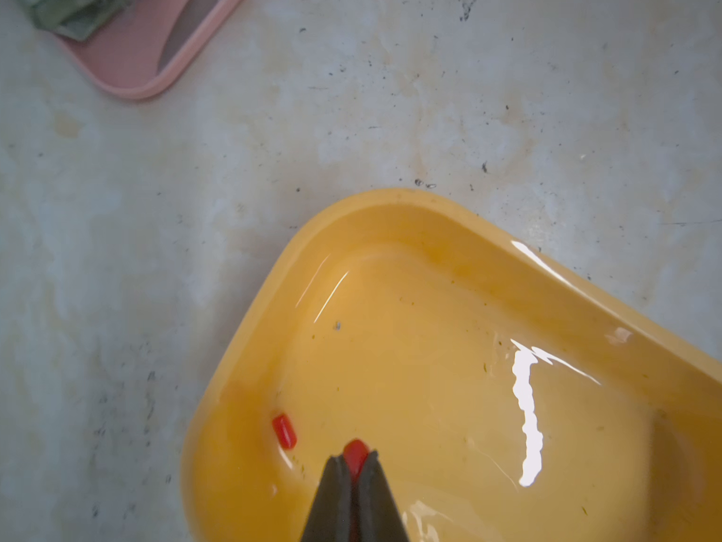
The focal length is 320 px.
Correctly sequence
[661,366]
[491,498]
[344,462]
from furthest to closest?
[491,498] > [661,366] > [344,462]

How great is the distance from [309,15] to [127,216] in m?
0.149

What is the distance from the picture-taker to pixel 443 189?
175 millimetres

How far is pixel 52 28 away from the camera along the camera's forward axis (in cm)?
16.6

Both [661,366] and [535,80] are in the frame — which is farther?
[535,80]

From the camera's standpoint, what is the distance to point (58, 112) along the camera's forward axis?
18.2 centimetres

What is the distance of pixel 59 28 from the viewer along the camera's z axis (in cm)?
16.8

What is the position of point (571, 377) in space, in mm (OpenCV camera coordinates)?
(109, 52, 170)

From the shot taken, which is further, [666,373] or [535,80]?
[535,80]

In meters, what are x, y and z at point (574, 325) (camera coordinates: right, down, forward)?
(0.101, 0.025, 0.156)

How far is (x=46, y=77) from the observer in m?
0.182

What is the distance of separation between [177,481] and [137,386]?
0.187 ft

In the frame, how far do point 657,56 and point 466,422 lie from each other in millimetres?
203

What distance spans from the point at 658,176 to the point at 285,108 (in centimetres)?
19.9

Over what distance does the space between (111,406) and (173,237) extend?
0.101 m

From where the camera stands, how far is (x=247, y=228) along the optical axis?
0.582ft

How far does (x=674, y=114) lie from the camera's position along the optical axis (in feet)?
0.574

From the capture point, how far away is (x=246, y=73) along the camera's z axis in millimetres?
180

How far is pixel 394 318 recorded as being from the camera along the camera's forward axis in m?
0.172

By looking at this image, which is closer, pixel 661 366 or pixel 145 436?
pixel 661 366

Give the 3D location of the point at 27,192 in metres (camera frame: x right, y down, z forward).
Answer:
(-0.202, -0.044, 0.182)

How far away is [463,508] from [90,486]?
8.57 inches

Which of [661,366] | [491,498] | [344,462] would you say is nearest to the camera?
[344,462]
